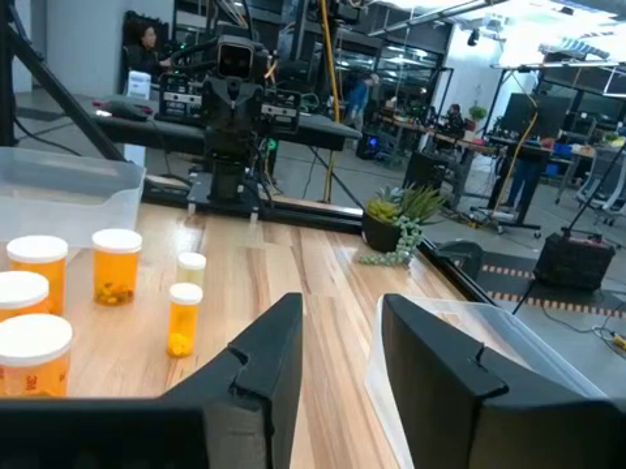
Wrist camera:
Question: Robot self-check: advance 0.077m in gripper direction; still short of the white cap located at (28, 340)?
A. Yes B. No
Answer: A.

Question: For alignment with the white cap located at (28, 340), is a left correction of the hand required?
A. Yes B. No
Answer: A.

